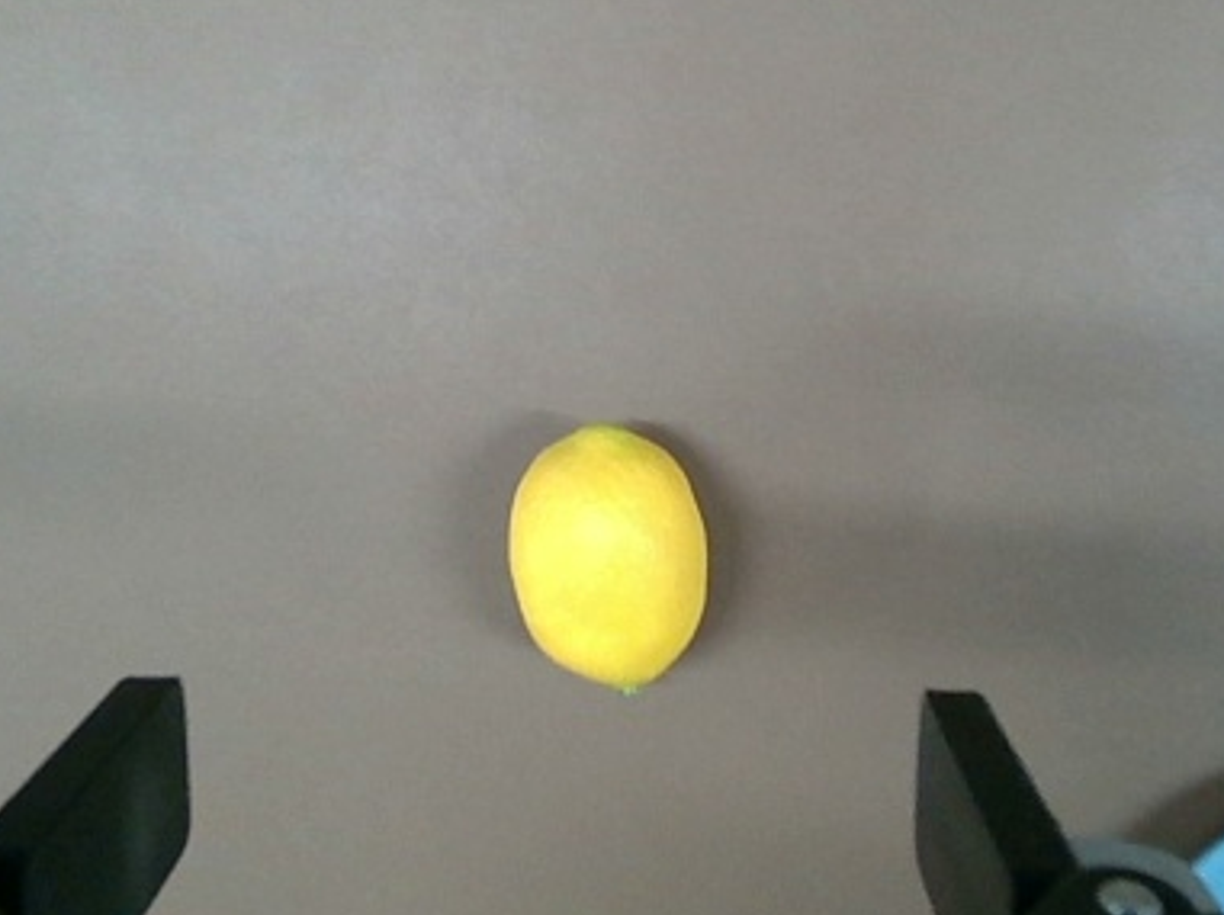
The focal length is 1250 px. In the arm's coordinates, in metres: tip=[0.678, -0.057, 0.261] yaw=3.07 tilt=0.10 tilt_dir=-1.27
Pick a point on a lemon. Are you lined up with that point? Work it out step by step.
Lemon: pixel (605, 521)
Going straight down, the gripper lands at: (628, 492)
Offset right in the image ≈ -0.007 m
Offset up in the image ≈ -0.009 m
Image right, in the arm's axes = (cos(yaw), sin(yaw)) = (cos(3.07), sin(3.07)) = (-0.997, 0.072)
Image up, in the arm's axes = (-sin(yaw), cos(yaw)) = (-0.072, -0.997)
Move = offset right × image right + offset up × image up = -0.007 × (-0.997, 0.072) + (-0.009) × (-0.072, -0.997) = (0.008, 0.008) m
New position = tip + move = (0.678, -0.057) + (0.008, 0.008) = (0.686, -0.049) m
Length of the move = √(0.008² + 0.008²) = 0.011 m
Lined up (within 0.02 m)? 0.011 < 0.02, so yes
